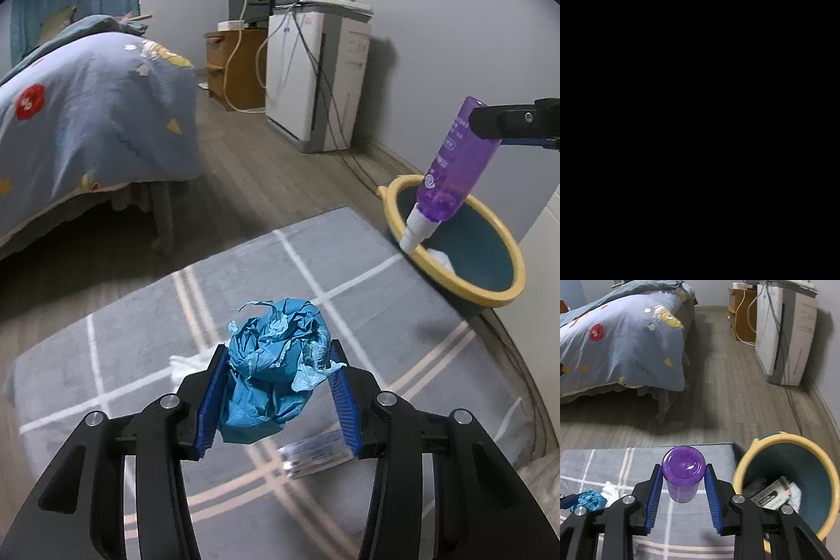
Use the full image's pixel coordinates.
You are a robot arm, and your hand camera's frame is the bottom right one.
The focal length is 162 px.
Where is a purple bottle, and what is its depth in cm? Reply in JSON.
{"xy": [683, 468], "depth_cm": 11.3}
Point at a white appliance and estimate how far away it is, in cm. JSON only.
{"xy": [785, 337], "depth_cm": 58.1}
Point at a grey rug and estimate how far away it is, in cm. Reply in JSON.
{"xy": [698, 550], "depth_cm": 23.5}
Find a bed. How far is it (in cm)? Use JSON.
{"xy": [601, 345], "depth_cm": 52.3}
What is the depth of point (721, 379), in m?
0.89
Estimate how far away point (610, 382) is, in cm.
62.5
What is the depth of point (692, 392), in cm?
85.1
